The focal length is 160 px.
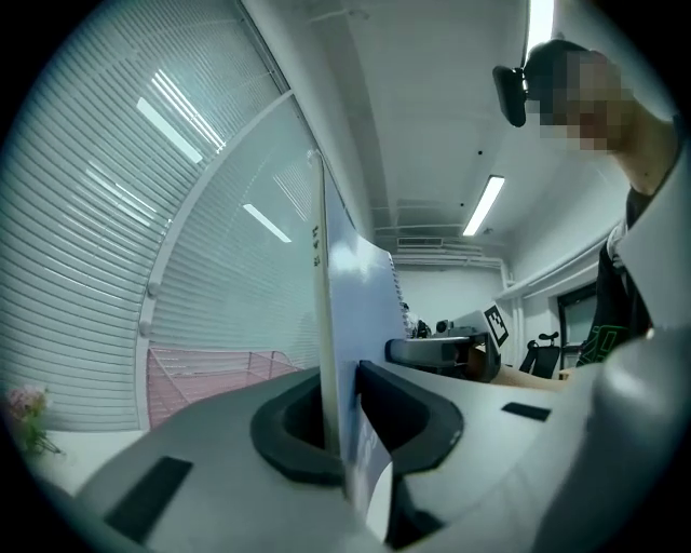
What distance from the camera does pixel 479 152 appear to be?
1.443 meters

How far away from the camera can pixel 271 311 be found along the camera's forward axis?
0.687 meters

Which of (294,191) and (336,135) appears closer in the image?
(294,191)

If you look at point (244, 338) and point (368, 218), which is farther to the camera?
point (368, 218)

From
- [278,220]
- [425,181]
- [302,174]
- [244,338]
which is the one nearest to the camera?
[244,338]

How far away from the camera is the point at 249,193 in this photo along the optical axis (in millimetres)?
540

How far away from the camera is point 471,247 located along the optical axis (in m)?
2.839

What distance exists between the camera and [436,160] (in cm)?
176.8

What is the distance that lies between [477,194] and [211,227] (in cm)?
327.5

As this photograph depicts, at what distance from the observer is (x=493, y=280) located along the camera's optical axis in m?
2.836

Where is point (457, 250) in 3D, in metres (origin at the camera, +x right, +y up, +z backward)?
(2.225, 0.612, -2.935)

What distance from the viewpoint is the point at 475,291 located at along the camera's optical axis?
291.3 centimetres

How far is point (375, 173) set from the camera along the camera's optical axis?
2215 mm

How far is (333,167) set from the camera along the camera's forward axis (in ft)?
4.048

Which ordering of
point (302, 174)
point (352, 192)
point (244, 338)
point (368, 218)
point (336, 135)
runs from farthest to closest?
1. point (368, 218)
2. point (352, 192)
3. point (336, 135)
4. point (302, 174)
5. point (244, 338)

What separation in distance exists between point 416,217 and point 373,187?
1071mm

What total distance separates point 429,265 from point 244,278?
12.015ft

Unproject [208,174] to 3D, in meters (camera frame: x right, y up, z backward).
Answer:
(-0.433, 0.330, -0.364)

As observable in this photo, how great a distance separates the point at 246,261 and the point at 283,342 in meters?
0.438

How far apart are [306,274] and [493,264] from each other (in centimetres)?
368.1

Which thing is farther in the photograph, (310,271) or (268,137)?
(310,271)

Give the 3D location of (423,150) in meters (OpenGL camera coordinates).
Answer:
(0.987, 1.686, -1.682)

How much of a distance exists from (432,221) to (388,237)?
992 millimetres
